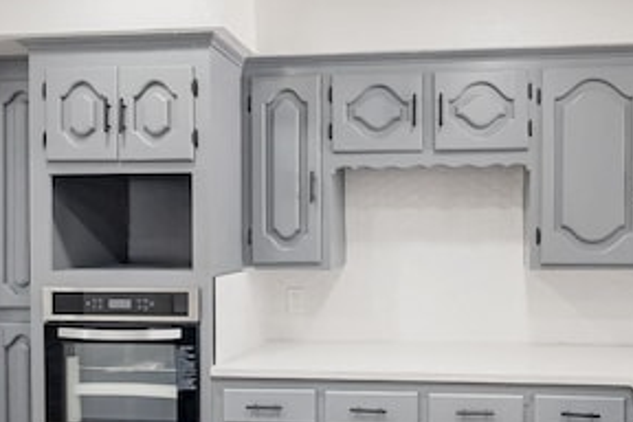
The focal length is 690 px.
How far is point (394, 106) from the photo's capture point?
285 cm

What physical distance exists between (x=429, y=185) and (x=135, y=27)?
1.36 m

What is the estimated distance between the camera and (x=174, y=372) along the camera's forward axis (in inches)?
105

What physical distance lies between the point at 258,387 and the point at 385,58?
1.41m

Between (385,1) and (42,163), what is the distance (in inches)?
59.0

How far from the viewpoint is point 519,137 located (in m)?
2.73

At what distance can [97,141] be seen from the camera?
2746 mm

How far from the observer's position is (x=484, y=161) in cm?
277

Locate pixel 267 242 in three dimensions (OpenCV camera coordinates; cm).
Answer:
(-20, 14, 295)

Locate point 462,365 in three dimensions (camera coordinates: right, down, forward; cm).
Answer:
(55, 58, 252)

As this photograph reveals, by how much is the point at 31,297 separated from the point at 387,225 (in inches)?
58.4

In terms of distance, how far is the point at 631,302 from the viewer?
288 cm

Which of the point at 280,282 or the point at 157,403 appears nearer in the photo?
the point at 157,403

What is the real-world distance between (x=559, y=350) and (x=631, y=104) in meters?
1.06

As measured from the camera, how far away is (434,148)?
2803 mm

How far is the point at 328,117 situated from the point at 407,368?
3.55ft

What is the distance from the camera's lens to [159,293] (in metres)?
2.66

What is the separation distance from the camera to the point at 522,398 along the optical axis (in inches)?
92.9

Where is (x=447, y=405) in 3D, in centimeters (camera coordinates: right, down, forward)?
(47, 70, 242)
